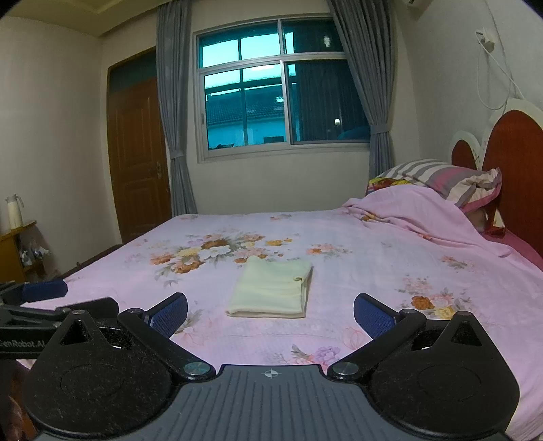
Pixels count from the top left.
How far away does the surface at 268,257 sit from the point where this was shot? Answer: 87 cm
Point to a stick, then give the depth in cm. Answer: stick not found
Is the separation between the striped pillow and the camera under 200 cm? Yes or no? Answer: yes
Guess how far the wooden door is from the lens. Answer: 223 cm
